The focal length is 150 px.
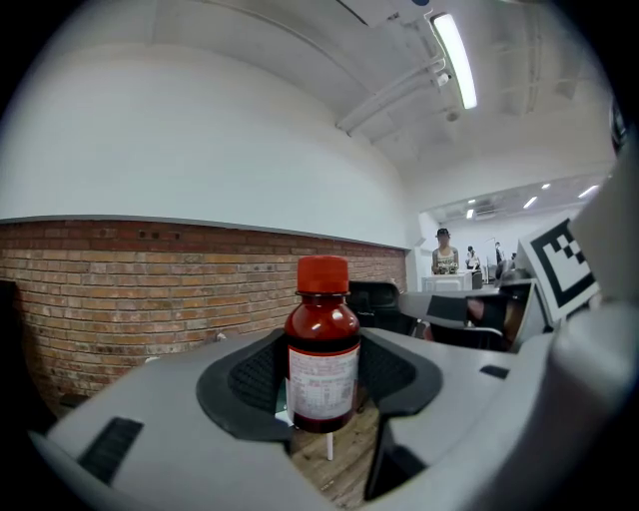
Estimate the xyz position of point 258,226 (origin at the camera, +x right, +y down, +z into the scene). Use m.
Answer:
(-0.336, -0.164, 0.784)

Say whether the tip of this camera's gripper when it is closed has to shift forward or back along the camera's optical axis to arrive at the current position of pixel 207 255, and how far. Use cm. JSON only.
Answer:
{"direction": "forward", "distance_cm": 59.8}

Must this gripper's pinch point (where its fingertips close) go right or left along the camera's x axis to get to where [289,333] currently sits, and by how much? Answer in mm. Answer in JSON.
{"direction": "left", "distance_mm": 29}

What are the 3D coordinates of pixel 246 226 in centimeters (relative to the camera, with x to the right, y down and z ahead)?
(-39.3, -16.1, 75.4)

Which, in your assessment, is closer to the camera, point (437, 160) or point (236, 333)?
point (236, 333)

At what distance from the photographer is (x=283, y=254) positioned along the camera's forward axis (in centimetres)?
101.2

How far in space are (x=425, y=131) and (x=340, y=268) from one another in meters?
3.249

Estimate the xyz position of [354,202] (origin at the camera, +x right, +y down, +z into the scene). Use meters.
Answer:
(0.350, -0.533, 1.421)

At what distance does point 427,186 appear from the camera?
2.271 meters

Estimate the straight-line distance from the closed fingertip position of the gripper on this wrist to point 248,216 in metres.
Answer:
0.796

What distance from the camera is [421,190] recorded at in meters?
2.356

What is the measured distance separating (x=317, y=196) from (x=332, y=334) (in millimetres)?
1127

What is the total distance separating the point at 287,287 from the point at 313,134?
1.349 metres

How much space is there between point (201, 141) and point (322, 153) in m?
0.975

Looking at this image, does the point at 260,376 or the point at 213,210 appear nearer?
the point at 260,376

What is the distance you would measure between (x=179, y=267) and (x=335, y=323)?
0.892 m

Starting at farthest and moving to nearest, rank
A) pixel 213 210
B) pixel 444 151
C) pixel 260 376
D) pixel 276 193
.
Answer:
pixel 444 151 → pixel 276 193 → pixel 213 210 → pixel 260 376

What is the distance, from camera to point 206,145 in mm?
601

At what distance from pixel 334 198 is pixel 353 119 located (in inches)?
46.03

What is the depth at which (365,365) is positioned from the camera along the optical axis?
0.298ft

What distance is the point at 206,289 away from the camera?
684mm

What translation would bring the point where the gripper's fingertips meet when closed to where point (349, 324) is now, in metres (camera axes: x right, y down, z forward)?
(0.012, -0.007, -0.016)

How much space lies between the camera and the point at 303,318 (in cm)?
9.5

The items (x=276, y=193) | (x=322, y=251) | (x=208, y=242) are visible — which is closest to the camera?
(x=208, y=242)

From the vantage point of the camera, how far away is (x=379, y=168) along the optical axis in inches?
78.97

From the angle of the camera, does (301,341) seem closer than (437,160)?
Yes

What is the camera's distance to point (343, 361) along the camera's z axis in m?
0.085
